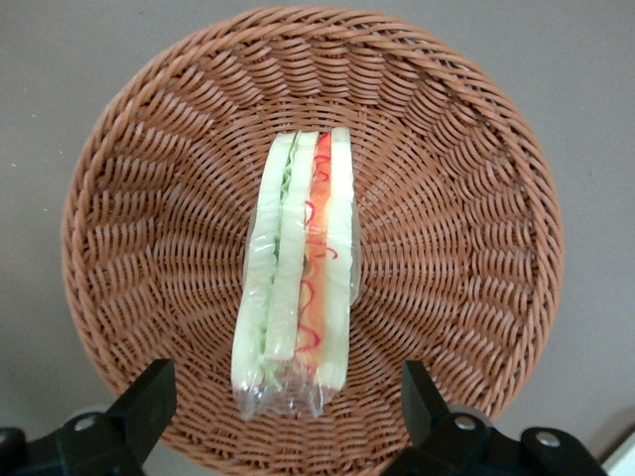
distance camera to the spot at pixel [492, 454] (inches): 3.9
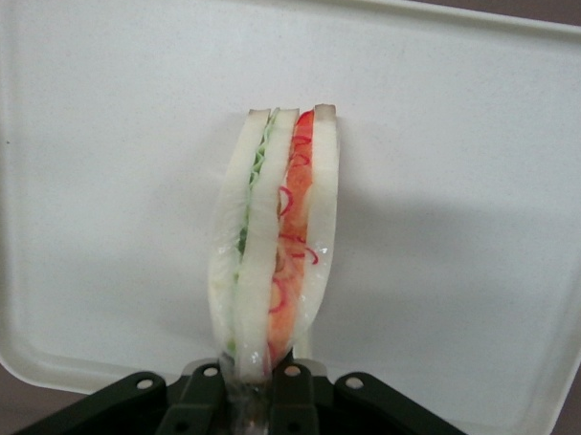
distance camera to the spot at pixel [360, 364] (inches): 9.8
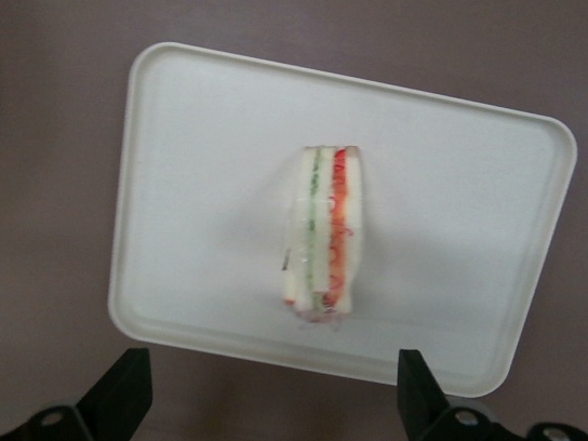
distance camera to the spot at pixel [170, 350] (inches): 16.1
